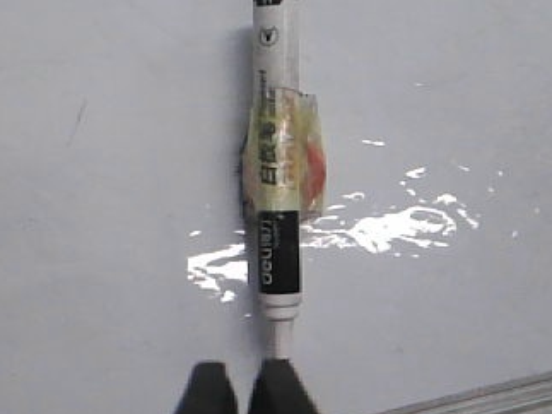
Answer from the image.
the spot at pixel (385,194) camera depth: 0.31 m
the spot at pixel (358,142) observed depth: 0.31 m
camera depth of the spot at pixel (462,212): 0.31 m
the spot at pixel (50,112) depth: 0.29 m
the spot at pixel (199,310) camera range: 0.30 m
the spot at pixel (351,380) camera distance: 0.31 m
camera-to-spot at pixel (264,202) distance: 0.28 m
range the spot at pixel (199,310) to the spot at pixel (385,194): 0.08 m
